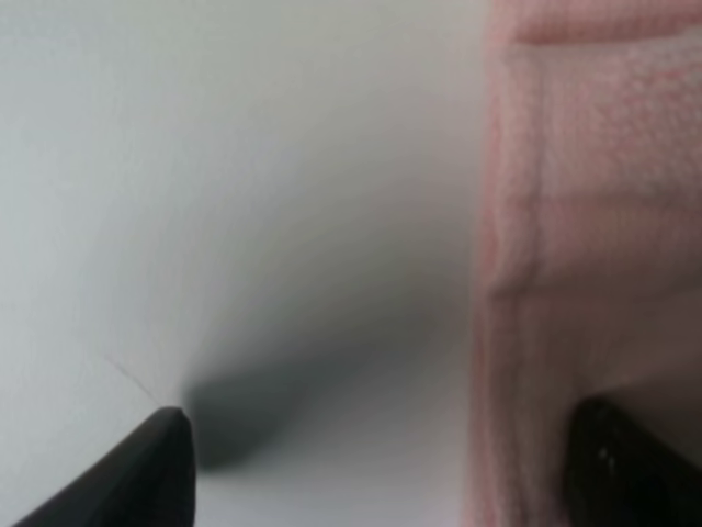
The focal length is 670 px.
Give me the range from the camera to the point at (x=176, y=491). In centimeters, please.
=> 11.1 cm
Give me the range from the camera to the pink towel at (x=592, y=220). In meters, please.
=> 0.118 m
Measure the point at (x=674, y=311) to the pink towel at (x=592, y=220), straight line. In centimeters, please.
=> 2.4 cm
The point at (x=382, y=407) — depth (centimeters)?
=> 13.1 cm
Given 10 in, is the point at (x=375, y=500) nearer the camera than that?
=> yep
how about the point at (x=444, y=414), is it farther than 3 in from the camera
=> yep
